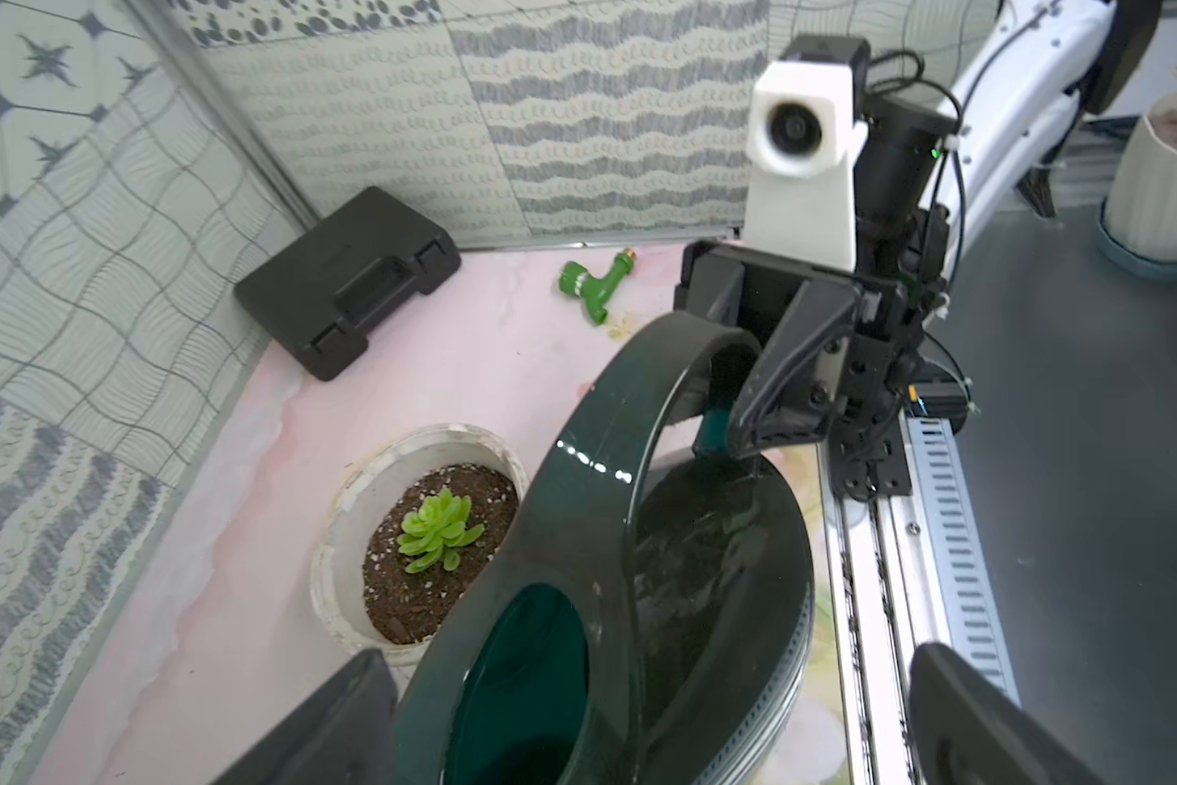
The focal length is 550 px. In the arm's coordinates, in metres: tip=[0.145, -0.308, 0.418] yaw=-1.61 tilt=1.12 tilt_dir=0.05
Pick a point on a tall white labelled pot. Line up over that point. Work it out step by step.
Tall white labelled pot: at (438, 447)
Going straight down, the gripper lands at: (752, 776)
Offset right in the image ~ -0.230 m
Offset up in the image ~ 0.210 m
Image right, in the arm's axes = (cos(yaw), sin(yaw)) = (cos(-1.61), sin(-1.61)) = (-0.039, -0.999)
Image up, in the arm's axes = (-sin(yaw), cos(yaw)) = (0.999, -0.039)
Move = offset right * image right + offset up * image up = -0.230 * (-0.039, -0.999) + 0.210 * (0.999, -0.039) = (0.219, 0.222) m
Goal = tip + move = (0.145, -0.308) + (0.219, 0.222) = (0.364, -0.086) m
Length of the move = sqrt(0.219**2 + 0.222**2) = 0.312 m
Lined up already (within 0.02 m)? 0.312 >= 0.02, so no
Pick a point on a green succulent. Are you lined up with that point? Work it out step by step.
Green succulent: at (438, 534)
Going straight down, the gripper lands at: (752, 776)
Offset right in the image ~ -0.217 m
Offset up in the image ~ 0.141 m
Image right, in the arm's axes = (cos(yaw), sin(yaw)) = (cos(-1.61), sin(-1.61)) = (-0.039, -0.999)
Image up, in the arm's axes = (-sin(yaw), cos(yaw)) = (0.999, -0.039)
Move = offset right * image right + offset up * image up = -0.217 * (-0.039, -0.999) + 0.141 * (0.999, -0.039) = (0.149, 0.211) m
Goal = tip + move = (0.145, -0.308) + (0.149, 0.211) = (0.294, -0.097) m
Length of the move = sqrt(0.149**2 + 0.211**2) = 0.258 m
Lined up (within 0.02 m)? 0.258 >= 0.02, so no
